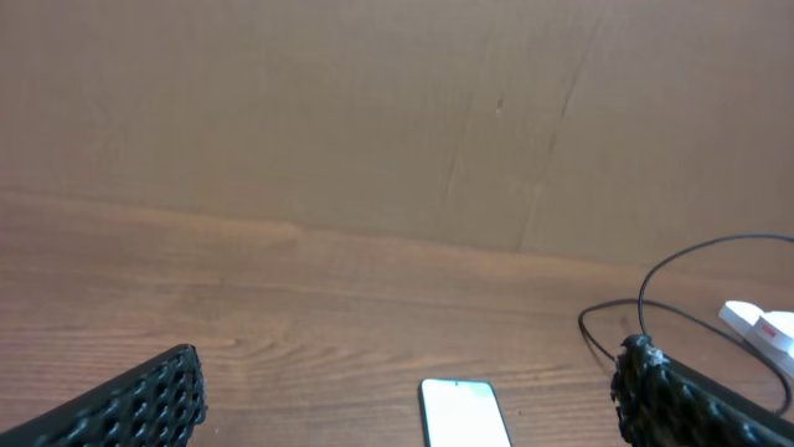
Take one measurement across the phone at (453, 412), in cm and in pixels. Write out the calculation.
Real size ≈ 7.8 cm
Edge pixels: (421, 412), (501, 412)
Size in the image = 501 - 421 = 80 px
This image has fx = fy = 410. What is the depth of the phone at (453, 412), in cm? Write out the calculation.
Distance = focal length · real size / size in the image = 410 · 7.8 / 80 = 40.0 cm
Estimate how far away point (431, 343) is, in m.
0.458
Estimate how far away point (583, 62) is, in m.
0.567
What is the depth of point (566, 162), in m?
0.633
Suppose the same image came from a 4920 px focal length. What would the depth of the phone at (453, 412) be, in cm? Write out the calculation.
Distance = focal length · real size / size in the image = 4920 · 7.8 / 80 = 479.7 cm
